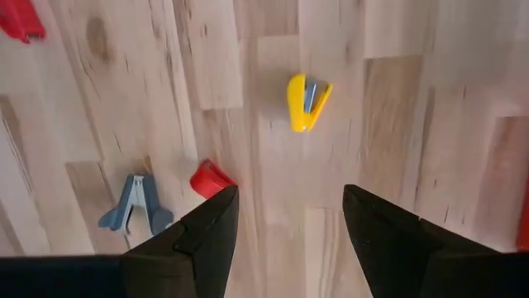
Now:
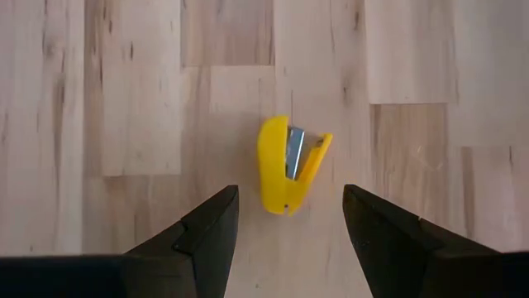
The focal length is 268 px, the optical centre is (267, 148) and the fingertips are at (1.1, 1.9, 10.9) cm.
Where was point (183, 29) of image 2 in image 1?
[236, 12]
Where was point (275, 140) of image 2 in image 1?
[297, 90]
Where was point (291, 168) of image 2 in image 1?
[307, 107]
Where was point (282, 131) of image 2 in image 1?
[301, 85]
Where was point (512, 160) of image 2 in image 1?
[466, 94]
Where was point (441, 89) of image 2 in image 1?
[420, 45]
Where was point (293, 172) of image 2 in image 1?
[309, 109]
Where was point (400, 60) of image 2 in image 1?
[391, 23]
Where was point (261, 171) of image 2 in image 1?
[289, 109]
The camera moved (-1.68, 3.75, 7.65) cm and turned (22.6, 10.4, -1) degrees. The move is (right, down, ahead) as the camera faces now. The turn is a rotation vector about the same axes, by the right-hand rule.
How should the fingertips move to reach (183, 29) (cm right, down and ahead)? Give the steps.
Same point in image 1: (236, 12)
Lens distortion: small
Without the rotation = (236, 12) rotated by (-22.6, -10.4, 1) degrees = (192, 125)
Shift in y = 125 - 29 = 96 px
Pixels from centre = 125 - 148 = -23 px
Depth = (focal length · move down - pixels from centre · move ahead) / shift = (268 · 3.75 - (-23) · 7.65) / 96 = (1005 - (-175.95)) / 96 = 1180.95 / 96 = 12.3 cm
Right of the camera = (x - centre x) · depth / focal length = (183 - 267) · 12.3 / 268 = -3.9 cm
Down from the camera = (y - centre y) · depth / focal length = (29 - 148) · 12.3 / 268 = -5.5 cm
Offset = (right, down, depth) - fingertips = (-3.9, -5.5, 12.3) - (1.1, 1.9, 10.9) = (-5.0, -7.4, 1.4) cm
Between the fingers? no
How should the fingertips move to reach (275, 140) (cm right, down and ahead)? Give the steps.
Same point in image 1: (297, 90)
Lens distortion: small
Without the rotation = (297, 90) rotated by (-22.6, -10.4, 1) degrees = (248, 198)
Shift in y = 198 - 140 = 58 px
Pixels from centre = 198 - 148 = 50 px
Depth = (focal length · move down - pixels from centre · move ahead) / shift = (268 · 3.75 - 50 · 7.65) / 58 = (1005 - 382.5) / 58 = 622.5 / 58 = 10.7 cm
Right of the camera = (x - centre x) · depth / focal length = (275 - 267) · 10.7 / 268 = 0.3 cm
Down from the camera = (y - centre y) · depth / focal length = (140 - 148) · 10.7 / 268 = -0.3 cm
Offset = (right, down, depth) - fingertips = (0.3, -0.3, 10.7) - (1.1, 1.9, 10.9) = (-0.8, -2.2, -0.2) cm
Between the fingers? no
